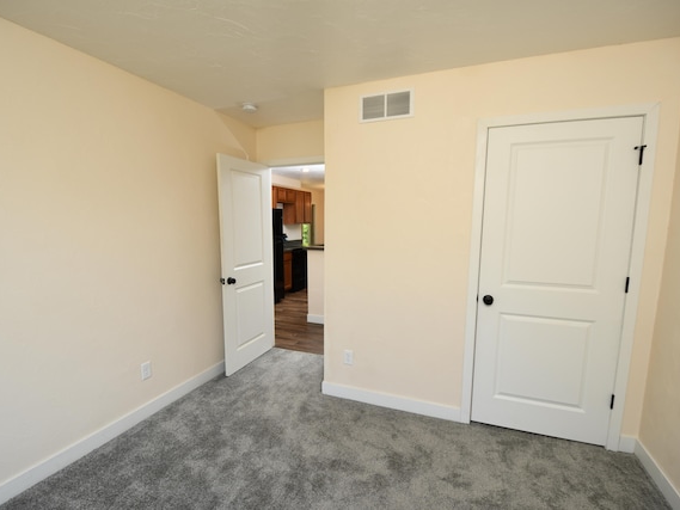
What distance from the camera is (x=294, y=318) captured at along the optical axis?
464 centimetres

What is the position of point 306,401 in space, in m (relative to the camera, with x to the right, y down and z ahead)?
(-0.27, 1.18, 2.45)

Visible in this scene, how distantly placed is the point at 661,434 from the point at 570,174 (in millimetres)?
1504

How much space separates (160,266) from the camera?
7.68 feet

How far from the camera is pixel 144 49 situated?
5.76 feet

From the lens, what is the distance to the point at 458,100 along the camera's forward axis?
201 centimetres

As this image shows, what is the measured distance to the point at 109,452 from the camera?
190 centimetres

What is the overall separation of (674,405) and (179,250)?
129 inches

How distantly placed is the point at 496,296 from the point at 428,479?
1172mm

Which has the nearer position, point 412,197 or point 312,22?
point 312,22

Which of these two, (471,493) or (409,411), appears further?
(409,411)

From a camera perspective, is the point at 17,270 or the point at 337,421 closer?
the point at 17,270

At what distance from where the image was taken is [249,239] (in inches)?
120

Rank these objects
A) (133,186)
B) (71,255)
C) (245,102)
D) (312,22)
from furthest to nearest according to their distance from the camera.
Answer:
(245,102) > (133,186) > (71,255) > (312,22)

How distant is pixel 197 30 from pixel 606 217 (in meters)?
2.49

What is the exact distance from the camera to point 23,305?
1593 millimetres

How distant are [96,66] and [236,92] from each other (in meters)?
0.85

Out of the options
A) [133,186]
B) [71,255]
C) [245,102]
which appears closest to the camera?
[71,255]

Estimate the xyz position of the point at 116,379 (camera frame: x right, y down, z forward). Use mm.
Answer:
(-1501, 835, 2050)

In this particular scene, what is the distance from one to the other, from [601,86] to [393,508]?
255 centimetres

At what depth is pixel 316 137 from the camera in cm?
304

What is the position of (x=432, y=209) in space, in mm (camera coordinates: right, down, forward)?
(641, -317, 2141)

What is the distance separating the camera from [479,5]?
139cm
